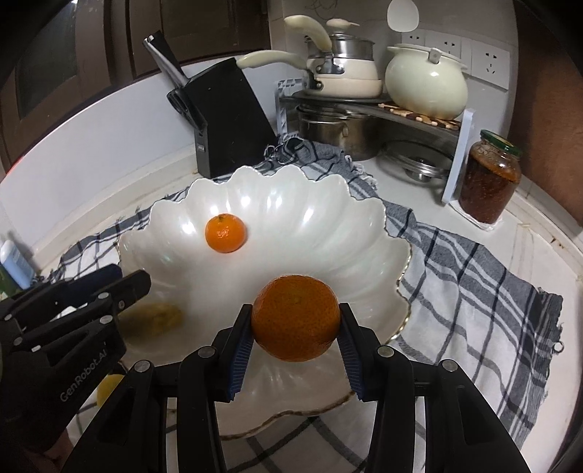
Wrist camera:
Query: Who's closer to the camera, the spot at pixel (x=287, y=220) or the orange near (x=296, y=317)? Format: JSON
Result: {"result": "orange near (x=296, y=317)"}
Query: Which one is closer up, the spot at pixel (x=376, y=326) or the spot at pixel (x=439, y=265)? Format: JSON
Result: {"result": "spot at pixel (x=376, y=326)"}
Query: How far does the spot at pixel (x=352, y=353) lie from the point of view of this shot? (Unit: m) Format: JSON
Result: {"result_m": 0.081}
Query: how far apart the orange near (x=296, y=317) and the spot at pixel (x=376, y=326)
(Unit: m) Format: JSON
Result: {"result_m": 0.077}
Query: What distance separates the spot at pixel (x=308, y=78) from the camera? (Unit: m) Format: JSON
Result: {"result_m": 0.353}
Query: what is distance of the spot at pixel (x=360, y=251) to the camera
(Unit: m) Format: JSON
Result: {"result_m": 0.216}
Query: Tell me how far into the scene the spot at pixel (x=218, y=210) sits, measured from the camera. (Unit: m) Format: JSON
Result: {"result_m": 0.276}
Query: Length of the straight line joining the spot at pixel (x=218, y=210) and the spot at pixel (x=439, y=265)? (Unit: m) Format: JSON
Result: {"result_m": 0.284}
